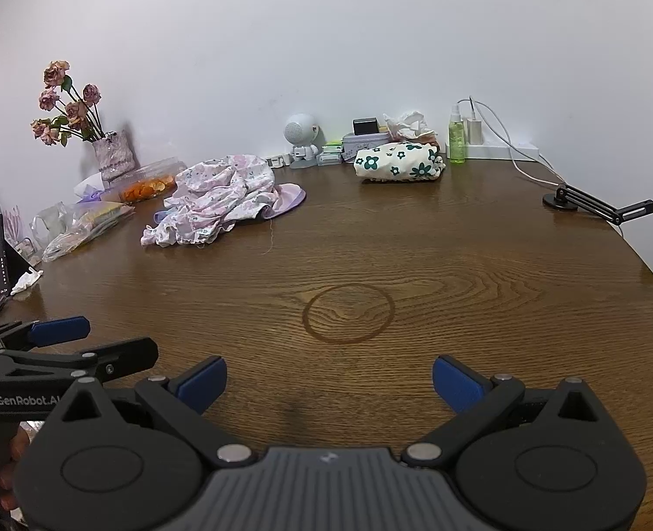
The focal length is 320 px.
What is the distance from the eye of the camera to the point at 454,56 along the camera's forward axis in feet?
1.853

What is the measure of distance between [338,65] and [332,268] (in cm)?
57.2

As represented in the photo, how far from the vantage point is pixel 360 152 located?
0.549 m

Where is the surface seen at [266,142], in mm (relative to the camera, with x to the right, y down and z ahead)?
(-161, -328, 817)

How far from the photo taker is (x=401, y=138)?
2.143ft

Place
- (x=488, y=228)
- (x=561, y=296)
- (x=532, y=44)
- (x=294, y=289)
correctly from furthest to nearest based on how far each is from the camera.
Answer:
1. (x=532, y=44)
2. (x=488, y=228)
3. (x=294, y=289)
4. (x=561, y=296)

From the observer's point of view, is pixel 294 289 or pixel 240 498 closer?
pixel 240 498

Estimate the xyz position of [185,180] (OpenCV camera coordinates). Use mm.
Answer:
(-245, -150, 519)

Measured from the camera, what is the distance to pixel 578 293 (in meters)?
0.226

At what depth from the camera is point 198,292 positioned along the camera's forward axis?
1.105 ft

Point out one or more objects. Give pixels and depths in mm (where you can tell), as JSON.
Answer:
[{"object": "black jointed arm mount", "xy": [616, 218]}, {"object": "round wooden table", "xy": [418, 255], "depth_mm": 327}, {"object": "green spray bottle", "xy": [456, 137], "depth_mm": 590}]

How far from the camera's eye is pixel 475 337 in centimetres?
21.6

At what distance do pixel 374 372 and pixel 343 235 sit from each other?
8.39 inches

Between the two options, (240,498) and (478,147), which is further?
(478,147)

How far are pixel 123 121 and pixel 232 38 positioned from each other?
1.720ft

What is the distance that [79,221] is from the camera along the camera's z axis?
2.156 feet

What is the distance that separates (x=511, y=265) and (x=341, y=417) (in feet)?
0.728

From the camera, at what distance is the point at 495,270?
0.280m
